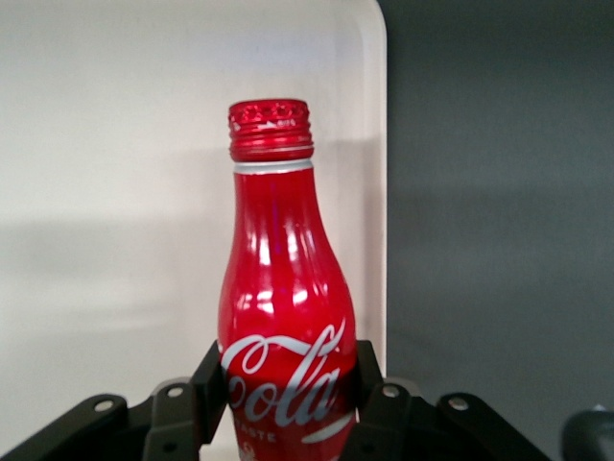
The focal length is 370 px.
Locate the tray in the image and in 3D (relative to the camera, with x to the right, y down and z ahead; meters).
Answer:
(115,191), at (-0.106, -0.021, 0.199)

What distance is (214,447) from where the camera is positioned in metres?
0.227

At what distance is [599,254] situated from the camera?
0.226 meters

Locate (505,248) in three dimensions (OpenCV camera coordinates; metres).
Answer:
(0.116, 0.010, 0.221)

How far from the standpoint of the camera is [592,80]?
209mm

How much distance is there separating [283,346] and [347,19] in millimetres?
170

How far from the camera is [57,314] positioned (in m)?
0.207

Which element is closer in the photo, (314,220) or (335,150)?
(314,220)

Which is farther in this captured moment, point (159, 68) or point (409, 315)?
point (409, 315)

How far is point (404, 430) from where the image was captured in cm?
8.5

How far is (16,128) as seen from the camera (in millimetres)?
191

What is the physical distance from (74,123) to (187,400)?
164 millimetres

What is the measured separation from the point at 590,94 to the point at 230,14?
0.675ft

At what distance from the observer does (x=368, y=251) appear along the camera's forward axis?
8.40 inches

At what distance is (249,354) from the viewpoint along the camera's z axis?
0.370ft

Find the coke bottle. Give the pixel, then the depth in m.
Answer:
(283, 287), 0.112 m

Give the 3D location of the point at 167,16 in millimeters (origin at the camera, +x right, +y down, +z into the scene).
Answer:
(-74, -110, 187)

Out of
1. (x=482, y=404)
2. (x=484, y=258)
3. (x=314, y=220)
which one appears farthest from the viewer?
(x=484, y=258)

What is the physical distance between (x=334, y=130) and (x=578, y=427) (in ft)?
0.823
